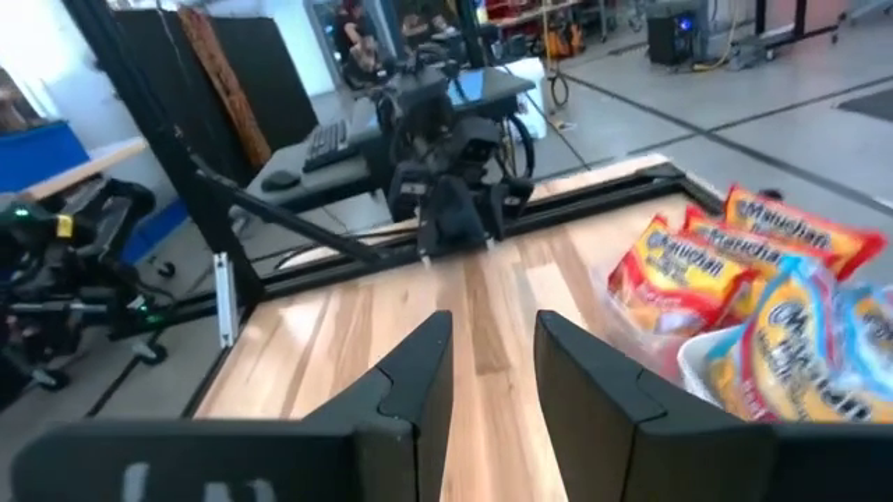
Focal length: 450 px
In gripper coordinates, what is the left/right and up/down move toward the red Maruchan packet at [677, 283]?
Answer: It's 19.2 centimeters right and 11.3 centimeters down in the gripper's frame.
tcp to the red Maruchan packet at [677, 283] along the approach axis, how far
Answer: 27.6 centimeters more.
